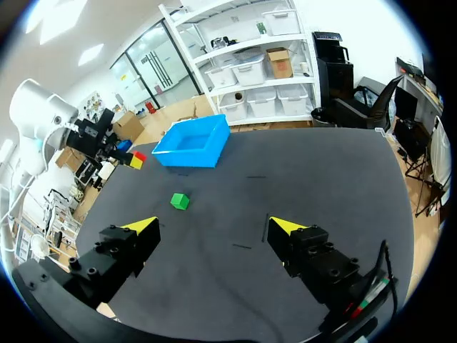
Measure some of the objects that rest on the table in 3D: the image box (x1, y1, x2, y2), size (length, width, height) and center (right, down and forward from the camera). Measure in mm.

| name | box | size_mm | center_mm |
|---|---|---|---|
| green cube | [171, 193, 190, 210] | [33, 32, 27] | [-116, 77, 353] |

